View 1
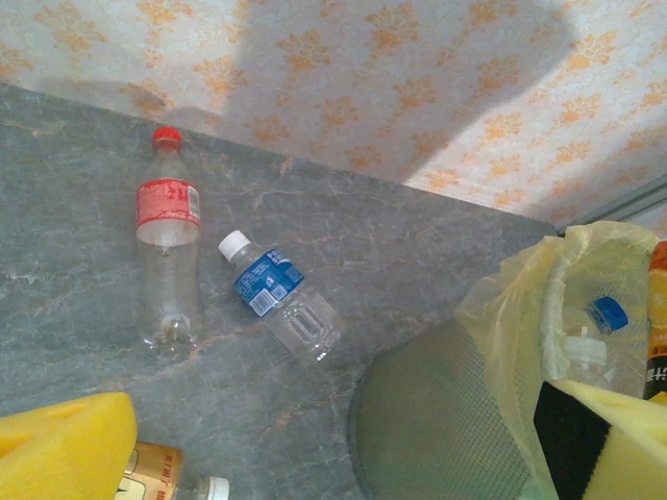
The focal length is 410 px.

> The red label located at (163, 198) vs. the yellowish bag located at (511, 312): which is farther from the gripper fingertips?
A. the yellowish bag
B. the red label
B.
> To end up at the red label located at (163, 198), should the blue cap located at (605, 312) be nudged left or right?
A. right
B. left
B.
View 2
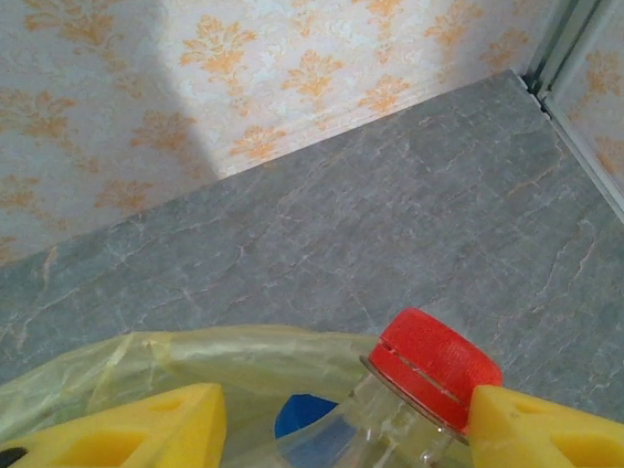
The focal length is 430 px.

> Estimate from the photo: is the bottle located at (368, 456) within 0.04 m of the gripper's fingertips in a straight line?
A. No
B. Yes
B.
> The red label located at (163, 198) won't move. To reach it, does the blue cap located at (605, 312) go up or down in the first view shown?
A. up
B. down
A.
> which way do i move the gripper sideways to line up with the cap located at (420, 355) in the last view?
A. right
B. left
A.
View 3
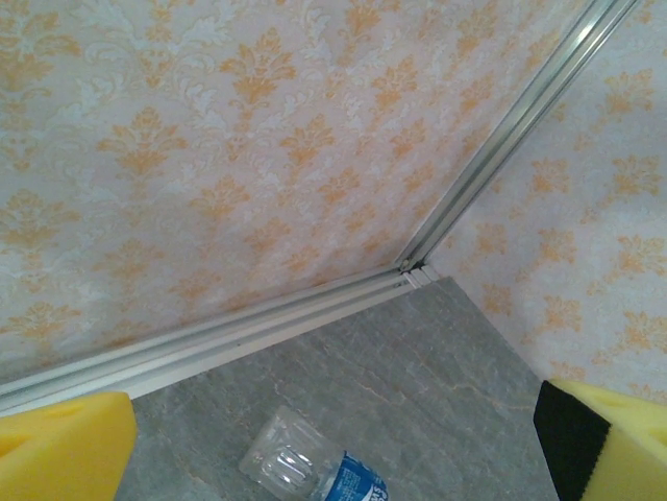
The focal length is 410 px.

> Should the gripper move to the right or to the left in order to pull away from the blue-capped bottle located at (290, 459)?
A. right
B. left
A.
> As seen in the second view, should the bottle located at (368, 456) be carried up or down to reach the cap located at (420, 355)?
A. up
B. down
A.
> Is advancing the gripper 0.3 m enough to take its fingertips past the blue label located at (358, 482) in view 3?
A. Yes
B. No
A.
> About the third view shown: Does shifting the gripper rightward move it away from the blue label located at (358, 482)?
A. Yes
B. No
B.
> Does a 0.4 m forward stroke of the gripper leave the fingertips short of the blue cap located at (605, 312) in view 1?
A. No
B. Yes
A.
